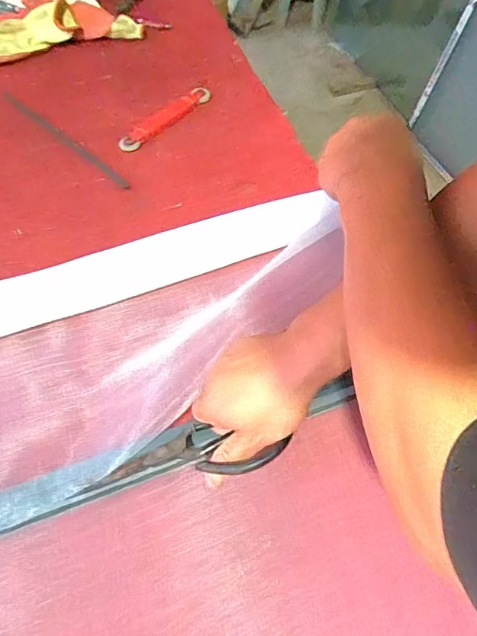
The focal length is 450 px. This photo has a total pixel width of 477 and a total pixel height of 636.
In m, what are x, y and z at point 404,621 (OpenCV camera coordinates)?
(0.150, 0.275, 0.420)

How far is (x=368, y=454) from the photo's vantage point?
481 millimetres

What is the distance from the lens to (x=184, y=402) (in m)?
0.458

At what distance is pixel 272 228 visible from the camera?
59.3 cm

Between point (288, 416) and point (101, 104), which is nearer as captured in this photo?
point (288, 416)

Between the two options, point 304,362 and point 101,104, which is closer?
point 304,362

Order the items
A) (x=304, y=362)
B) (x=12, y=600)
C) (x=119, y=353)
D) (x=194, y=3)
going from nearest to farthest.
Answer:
(x=304, y=362) → (x=12, y=600) → (x=119, y=353) → (x=194, y=3)

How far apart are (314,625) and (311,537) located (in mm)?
70

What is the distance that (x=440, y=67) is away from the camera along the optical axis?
5.892 ft

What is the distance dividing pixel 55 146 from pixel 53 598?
615 millimetres

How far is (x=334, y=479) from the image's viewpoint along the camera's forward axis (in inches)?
18.63

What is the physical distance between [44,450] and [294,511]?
0.855 ft

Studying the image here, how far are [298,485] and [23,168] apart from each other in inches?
24.36

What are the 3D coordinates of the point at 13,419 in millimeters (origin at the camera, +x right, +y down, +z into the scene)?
(-238, 106, 483)

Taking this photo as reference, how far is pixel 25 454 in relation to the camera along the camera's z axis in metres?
0.465

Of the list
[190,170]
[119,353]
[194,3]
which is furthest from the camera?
[194,3]

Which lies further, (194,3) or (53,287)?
(194,3)

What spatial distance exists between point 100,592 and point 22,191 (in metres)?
0.553

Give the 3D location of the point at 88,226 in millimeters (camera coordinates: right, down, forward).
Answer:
(-221, -136, 660)

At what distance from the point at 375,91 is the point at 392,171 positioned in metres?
2.258

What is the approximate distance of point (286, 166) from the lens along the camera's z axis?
706mm

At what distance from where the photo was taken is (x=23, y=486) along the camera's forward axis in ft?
1.496

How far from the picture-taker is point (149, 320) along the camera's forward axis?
21.89 inches
